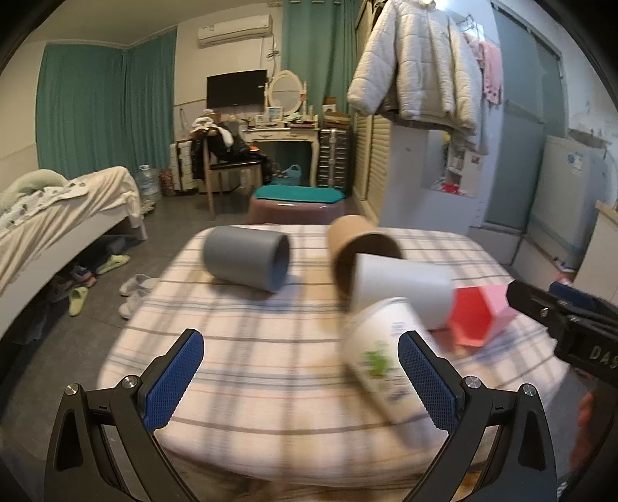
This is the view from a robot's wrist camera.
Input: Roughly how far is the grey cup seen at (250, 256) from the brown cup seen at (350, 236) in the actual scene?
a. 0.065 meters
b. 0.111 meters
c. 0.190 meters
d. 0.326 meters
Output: b. 0.111 meters
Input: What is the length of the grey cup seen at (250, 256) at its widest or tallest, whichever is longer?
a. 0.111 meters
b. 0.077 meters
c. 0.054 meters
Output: a. 0.111 meters
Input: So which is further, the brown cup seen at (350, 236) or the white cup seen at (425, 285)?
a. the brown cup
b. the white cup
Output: a. the brown cup
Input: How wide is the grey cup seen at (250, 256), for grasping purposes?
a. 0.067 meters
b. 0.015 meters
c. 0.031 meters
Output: a. 0.067 meters
